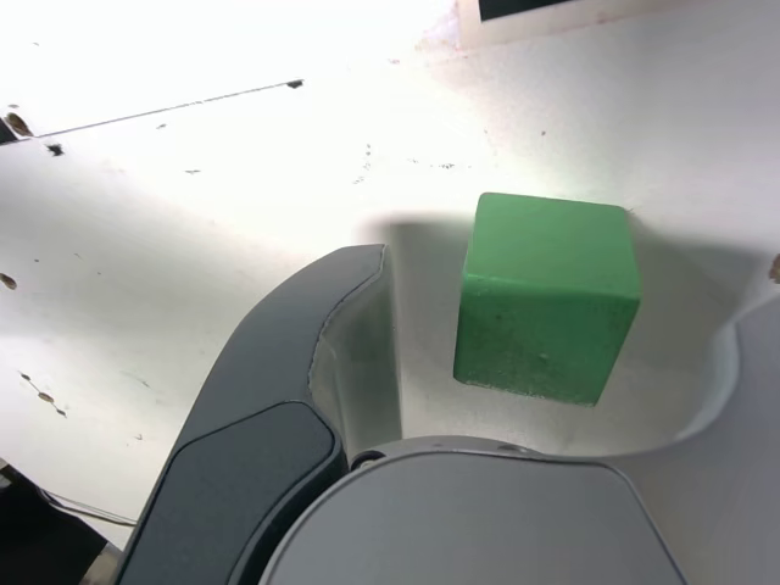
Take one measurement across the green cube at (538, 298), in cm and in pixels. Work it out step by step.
Physical size ≈ 3.7 cm
Edges: (462, 290), (637, 309)
Size in pixels = √((637 − 462)² + (309 − 290)²) = 176 px
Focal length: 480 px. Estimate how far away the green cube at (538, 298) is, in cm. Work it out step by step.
Distance from the camera = focal length × physical size / size in pixels = 480 × 3.7 / 176 = 10.1 cm
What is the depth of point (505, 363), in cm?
11.5
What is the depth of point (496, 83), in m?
0.119
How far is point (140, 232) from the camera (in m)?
0.187
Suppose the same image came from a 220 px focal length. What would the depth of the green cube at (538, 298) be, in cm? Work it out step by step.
Distance from the camera = focal length × physical size / size in pixels = 220 × 3.7 / 176 = 4.6 cm
